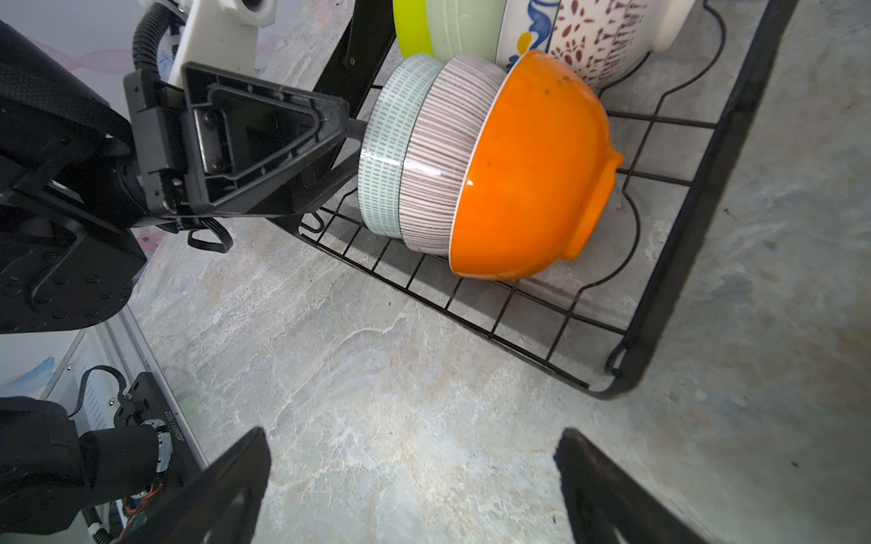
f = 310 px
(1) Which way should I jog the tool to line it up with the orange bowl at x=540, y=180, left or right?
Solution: Should be right.
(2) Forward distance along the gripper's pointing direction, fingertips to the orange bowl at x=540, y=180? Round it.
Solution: 3 inches in the pointing direction.
